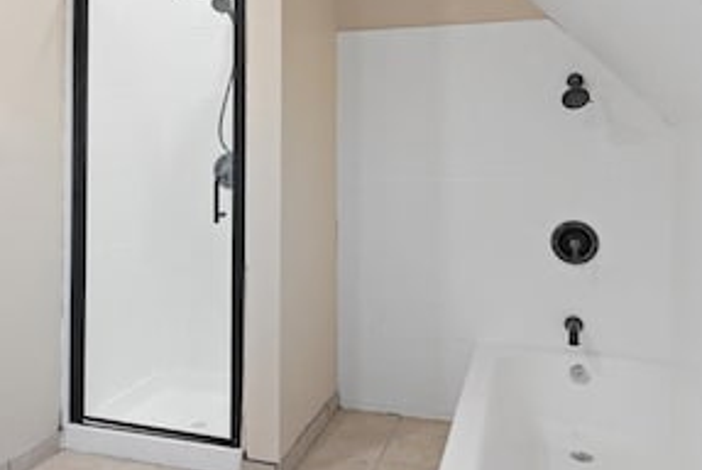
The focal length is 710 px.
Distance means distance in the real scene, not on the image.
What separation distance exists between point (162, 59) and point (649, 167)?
6.56 feet

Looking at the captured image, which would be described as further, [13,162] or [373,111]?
[373,111]

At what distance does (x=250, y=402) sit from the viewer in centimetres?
257

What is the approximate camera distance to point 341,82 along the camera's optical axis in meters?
3.16

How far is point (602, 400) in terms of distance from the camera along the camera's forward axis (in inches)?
110

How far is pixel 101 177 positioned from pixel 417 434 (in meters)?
1.68

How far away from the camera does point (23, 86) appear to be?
2.40 m

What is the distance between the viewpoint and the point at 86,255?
2.76 metres

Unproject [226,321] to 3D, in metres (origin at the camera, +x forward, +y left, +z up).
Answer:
(2.94, 0.53, -0.35)

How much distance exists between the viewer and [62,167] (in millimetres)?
2646

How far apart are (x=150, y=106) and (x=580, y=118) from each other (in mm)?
1793

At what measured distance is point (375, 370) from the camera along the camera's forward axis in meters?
3.25

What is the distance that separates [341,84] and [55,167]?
130 cm

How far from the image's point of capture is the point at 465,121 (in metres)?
3.06

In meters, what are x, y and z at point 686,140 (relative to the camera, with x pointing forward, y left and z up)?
(2.65, -1.18, 0.35)

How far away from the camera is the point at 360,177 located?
10.4 ft

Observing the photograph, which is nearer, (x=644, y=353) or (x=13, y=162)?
(x=13, y=162)

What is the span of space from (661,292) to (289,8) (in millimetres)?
1790

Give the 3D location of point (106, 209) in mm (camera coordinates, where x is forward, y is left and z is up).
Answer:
(2858, 1027, 111)

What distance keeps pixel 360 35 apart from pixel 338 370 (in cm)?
151
